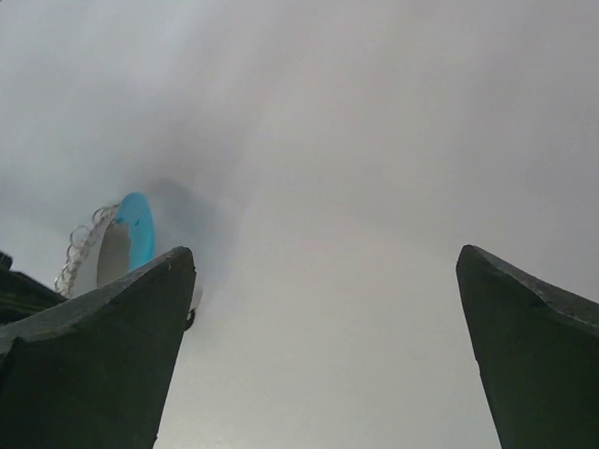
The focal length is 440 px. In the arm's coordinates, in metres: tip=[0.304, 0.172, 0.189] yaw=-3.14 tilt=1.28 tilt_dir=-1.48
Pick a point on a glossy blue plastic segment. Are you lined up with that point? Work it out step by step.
Glossy blue plastic segment: at (134, 210)
Where the gripper would land, going straight down: (400, 318)
Error right in the picture ≈ -0.199 m
Error up in the picture ≈ 0.084 m
Picture right, in the arm's axes = (cos(yaw), sin(yaw)) = (cos(-3.14), sin(-3.14)) = (-1.000, -0.002)
Picture up, in the arm's axes = (-sin(yaw), cos(yaw)) = (0.002, -1.000)
Move = error right * picture right + error up * picture up = -0.199 * (-1.000, -0.002) + 0.084 * (0.002, -1.000) = (0.199, -0.084) m
Target = tip + move = (0.304, 0.172) + (0.199, -0.084) = (0.503, 0.088) m
Length of the move = sqrt(0.199^2 + (-0.084)^2) = 0.216 m
Lined up (within 0.02 m)? 0.216 >= 0.02, so no
